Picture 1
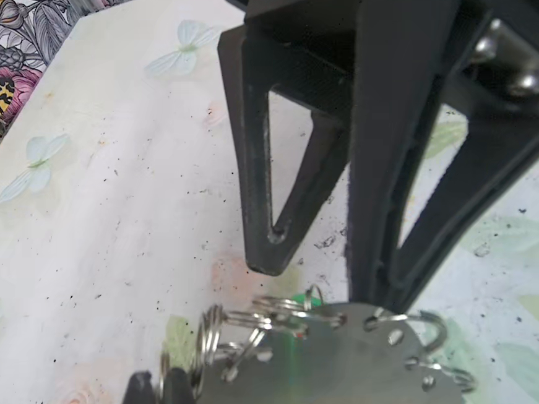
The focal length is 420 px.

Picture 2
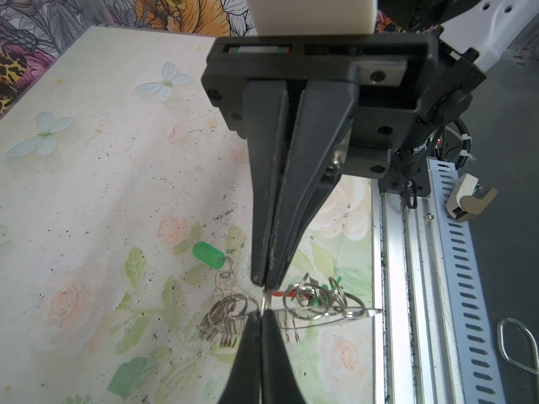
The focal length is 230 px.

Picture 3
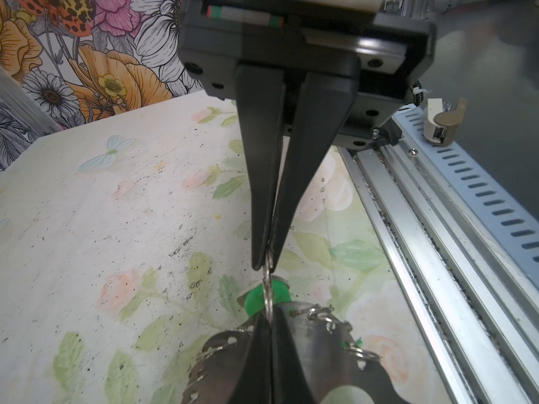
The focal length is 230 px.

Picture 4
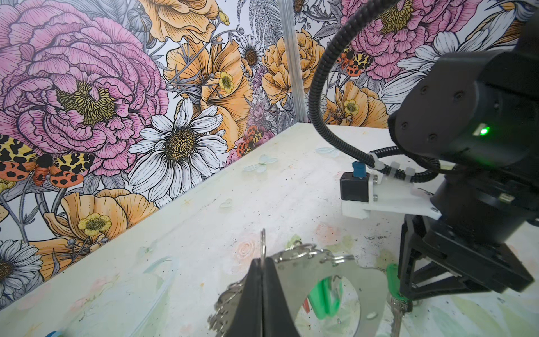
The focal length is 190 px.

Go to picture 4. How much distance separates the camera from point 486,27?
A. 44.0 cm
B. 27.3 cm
A. 44.0 cm
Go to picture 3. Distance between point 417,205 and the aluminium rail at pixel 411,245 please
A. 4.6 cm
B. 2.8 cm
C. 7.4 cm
A. 4.6 cm
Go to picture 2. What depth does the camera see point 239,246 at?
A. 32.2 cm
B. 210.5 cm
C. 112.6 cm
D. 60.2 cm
A. 32.2 cm
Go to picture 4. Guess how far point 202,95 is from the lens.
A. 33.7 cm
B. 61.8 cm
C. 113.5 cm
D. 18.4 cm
B. 61.8 cm
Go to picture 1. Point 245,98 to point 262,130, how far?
1.1 cm
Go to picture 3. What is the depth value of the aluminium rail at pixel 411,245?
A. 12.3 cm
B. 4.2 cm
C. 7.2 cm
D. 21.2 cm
D. 21.2 cm
